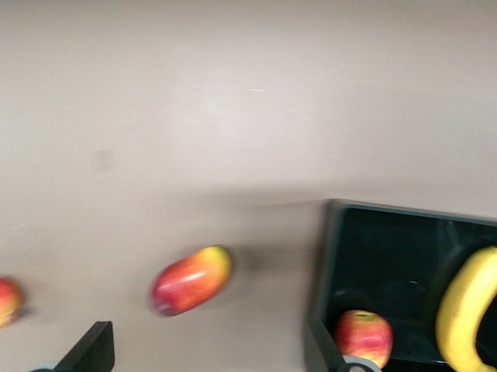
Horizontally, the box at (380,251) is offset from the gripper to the right.
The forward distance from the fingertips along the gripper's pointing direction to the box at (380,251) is 0.276 meters.
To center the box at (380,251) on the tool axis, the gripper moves 0.212 meters to the right and 0.026 meters down.
